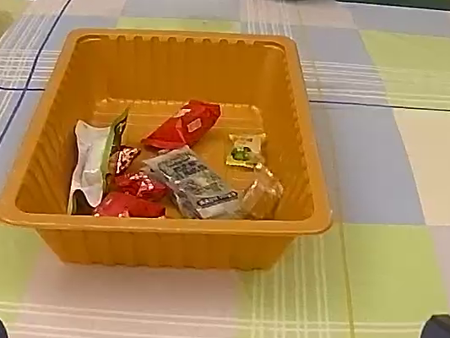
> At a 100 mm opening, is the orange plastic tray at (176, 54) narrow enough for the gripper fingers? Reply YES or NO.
NO
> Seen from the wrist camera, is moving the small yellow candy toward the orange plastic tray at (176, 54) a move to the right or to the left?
Left
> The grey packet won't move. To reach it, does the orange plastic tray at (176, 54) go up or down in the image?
Down
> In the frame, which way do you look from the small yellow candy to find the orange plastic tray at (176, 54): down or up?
Up
